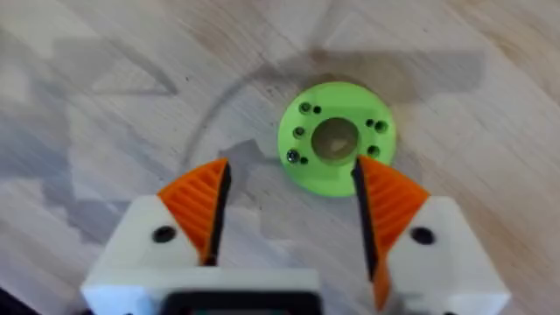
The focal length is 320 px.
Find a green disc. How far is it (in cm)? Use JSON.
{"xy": [337, 123], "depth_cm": 25.3}
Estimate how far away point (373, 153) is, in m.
0.245
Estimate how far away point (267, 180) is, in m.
0.271
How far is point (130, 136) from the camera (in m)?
0.269
